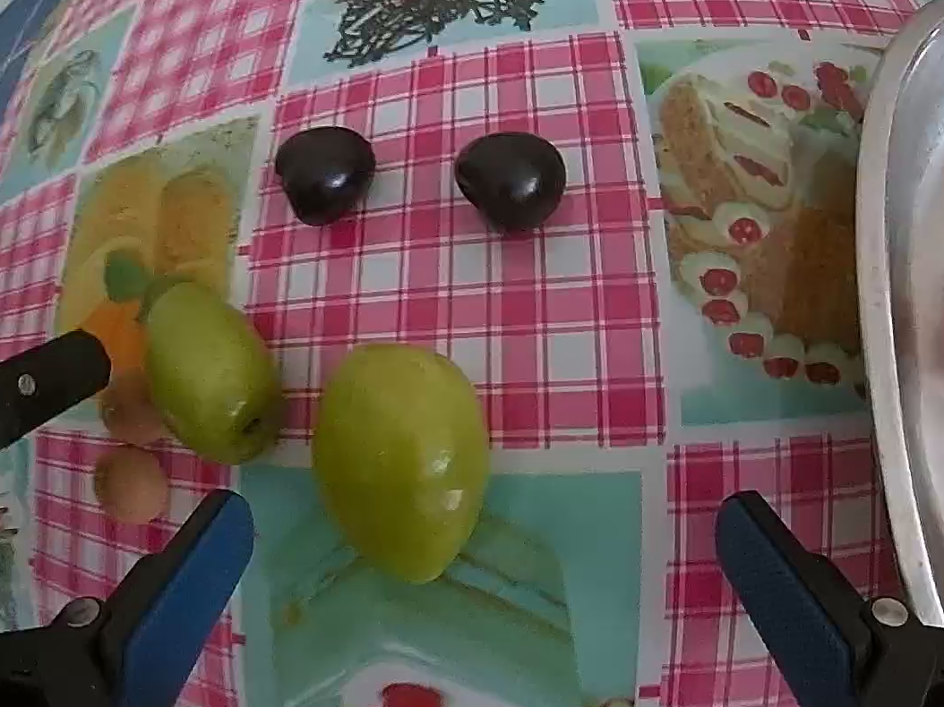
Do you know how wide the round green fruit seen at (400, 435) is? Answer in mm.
37 millimeters.
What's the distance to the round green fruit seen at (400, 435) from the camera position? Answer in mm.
104 millimeters.
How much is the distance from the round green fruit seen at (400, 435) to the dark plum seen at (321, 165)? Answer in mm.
79 millimeters.
